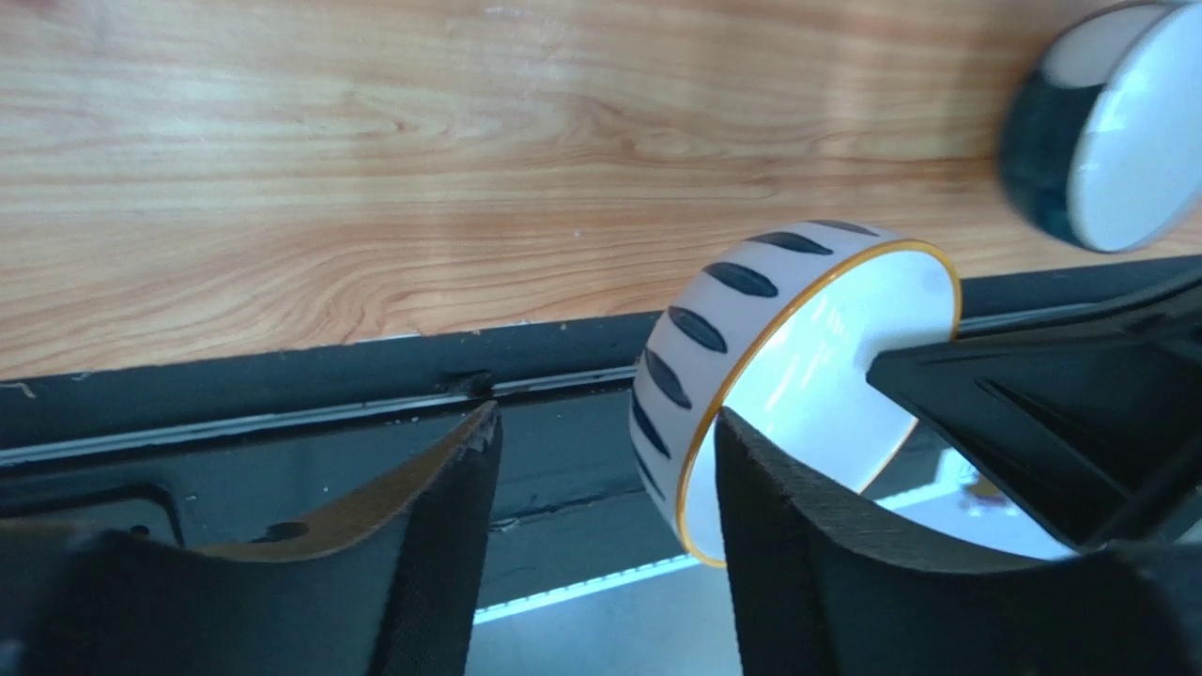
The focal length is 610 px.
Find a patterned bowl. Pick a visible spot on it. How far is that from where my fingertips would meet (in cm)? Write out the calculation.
Where the fingertips would meet: at (606, 421), depth ≈ 14.9 cm
Patterned bowl: at (736, 322), depth ≈ 14.9 cm
Ahead = object depth − fingertip depth = 14.9 − 14.9 = 0.0 cm
Right of the fingertips ≈ 3.2 cm
Down from the fingertips ≈ -2.4 cm
Straight-line distance = √(ahead² + right² + down²) = √(0.0² + 3.2² + (-2.4)²) = 4.0 cm
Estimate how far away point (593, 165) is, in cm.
24.4
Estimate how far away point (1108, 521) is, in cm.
16.4
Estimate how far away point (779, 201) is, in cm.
28.5
